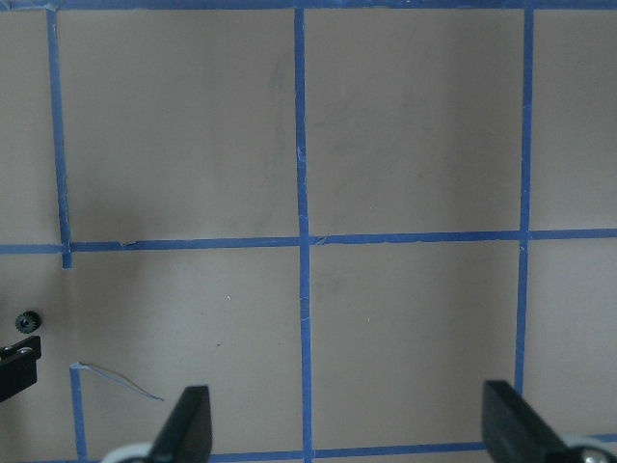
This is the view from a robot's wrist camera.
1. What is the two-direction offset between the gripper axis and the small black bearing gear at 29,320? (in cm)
left: 30.3 centimetres, down: 6.7 centimetres
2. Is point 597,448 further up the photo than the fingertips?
no
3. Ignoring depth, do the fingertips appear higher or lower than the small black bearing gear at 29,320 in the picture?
lower
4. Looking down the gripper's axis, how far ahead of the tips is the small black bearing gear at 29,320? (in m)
0.294 metres
